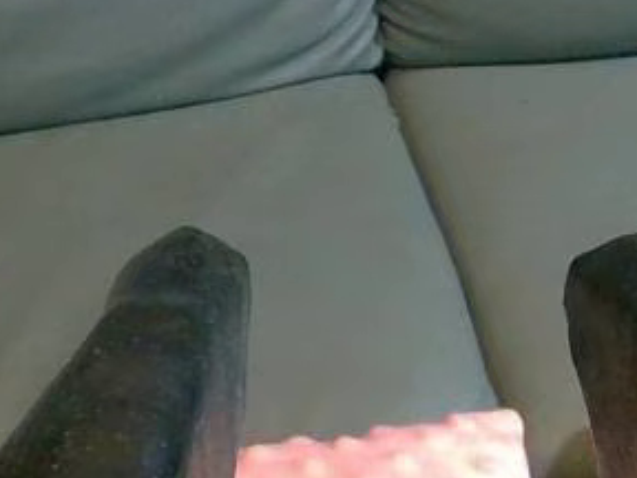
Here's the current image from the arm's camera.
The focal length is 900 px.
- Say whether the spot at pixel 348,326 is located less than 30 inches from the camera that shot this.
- Yes
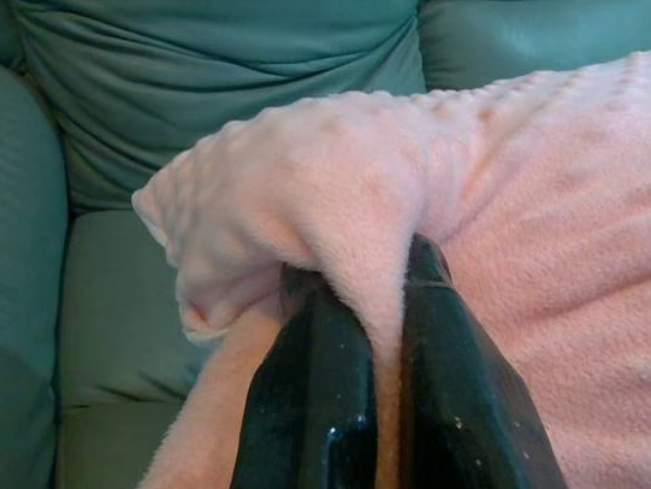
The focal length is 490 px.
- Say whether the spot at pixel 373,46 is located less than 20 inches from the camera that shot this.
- No
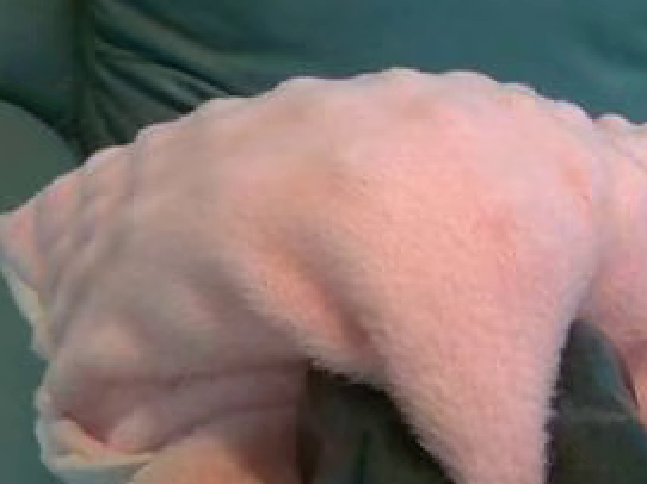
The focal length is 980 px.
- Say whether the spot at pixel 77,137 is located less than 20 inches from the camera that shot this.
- No
